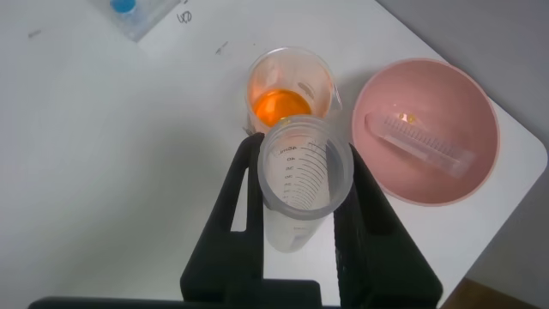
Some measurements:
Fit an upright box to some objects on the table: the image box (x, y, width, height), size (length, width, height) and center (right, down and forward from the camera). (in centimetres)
pink bowl: [352, 59, 147, 147]; [14.7, 12.5, 7.3]; [15.8, -2.5, 31.3] cm

